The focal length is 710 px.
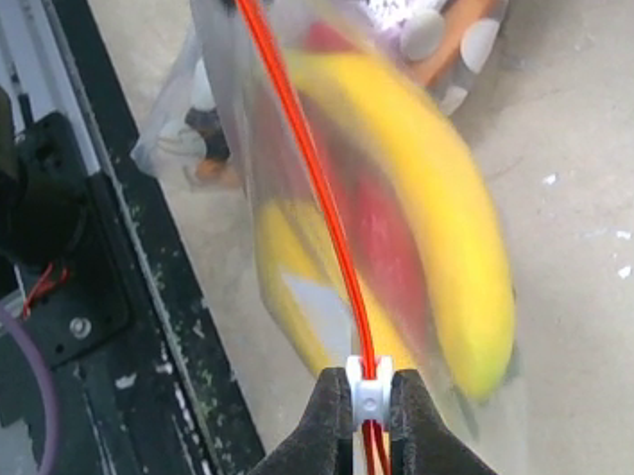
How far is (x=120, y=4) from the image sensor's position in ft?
1.995

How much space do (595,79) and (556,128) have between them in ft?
0.128

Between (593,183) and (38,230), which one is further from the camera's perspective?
(38,230)

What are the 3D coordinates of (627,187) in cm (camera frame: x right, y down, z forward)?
(17.8, -2.9, 39.2)

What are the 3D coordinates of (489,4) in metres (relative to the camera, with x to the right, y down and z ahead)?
(0.097, -0.130, 0.400)

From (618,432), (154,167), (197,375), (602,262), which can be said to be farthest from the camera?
(197,375)

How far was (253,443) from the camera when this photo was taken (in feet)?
1.375

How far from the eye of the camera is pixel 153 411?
0.447 m

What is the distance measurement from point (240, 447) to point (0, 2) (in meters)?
0.463

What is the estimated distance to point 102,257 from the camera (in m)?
0.496

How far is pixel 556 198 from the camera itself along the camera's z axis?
40.6cm

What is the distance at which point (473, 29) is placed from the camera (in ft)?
1.317

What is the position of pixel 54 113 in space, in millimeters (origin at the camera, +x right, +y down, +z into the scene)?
(-200, -93, 567)

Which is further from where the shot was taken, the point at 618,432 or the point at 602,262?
the point at 602,262

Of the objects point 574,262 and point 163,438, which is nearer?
point 574,262

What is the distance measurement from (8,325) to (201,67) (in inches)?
8.94

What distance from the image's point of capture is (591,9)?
44.5 centimetres

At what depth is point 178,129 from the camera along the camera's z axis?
15.53 inches

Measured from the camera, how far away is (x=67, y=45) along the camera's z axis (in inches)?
24.27

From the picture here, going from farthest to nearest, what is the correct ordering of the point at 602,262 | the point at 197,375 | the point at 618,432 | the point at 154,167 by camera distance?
the point at 197,375
the point at 154,167
the point at 602,262
the point at 618,432

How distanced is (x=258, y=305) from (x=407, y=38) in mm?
184

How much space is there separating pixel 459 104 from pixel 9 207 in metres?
0.278

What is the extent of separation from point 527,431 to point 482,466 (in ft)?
0.977
